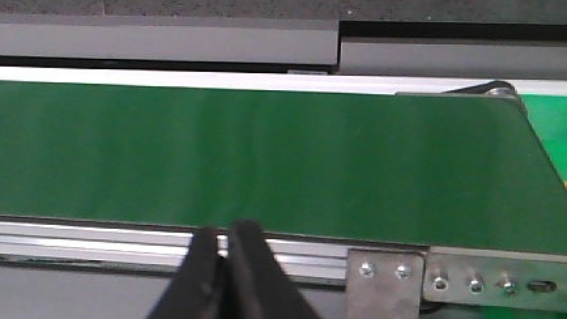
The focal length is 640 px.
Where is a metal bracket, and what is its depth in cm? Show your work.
Pixel: (383, 277)
Opposite edges: (346, 305), (419, 309)
Apparent size = sqrt((419 - 346)^2 + (309 - 305)^2) = 73 px
Actual size ≈ 3.3 cm
Depth = focal length * actual size / apparent size = 640 * 3.3 / 73 = 28.9 cm
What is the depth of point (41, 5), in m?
0.608
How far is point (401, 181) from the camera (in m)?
0.333
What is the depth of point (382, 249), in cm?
29.0
